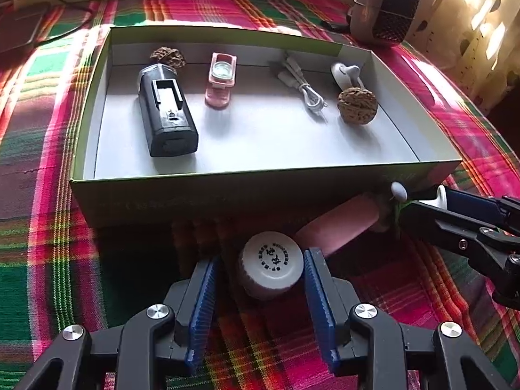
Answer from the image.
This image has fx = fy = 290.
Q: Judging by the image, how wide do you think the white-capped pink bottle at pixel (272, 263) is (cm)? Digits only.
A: 2.9
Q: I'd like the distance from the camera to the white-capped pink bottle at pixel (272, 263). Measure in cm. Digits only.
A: 11.8
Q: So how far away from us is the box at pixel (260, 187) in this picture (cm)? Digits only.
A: 12.9
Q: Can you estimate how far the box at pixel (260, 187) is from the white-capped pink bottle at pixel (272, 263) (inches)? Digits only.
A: 1.3
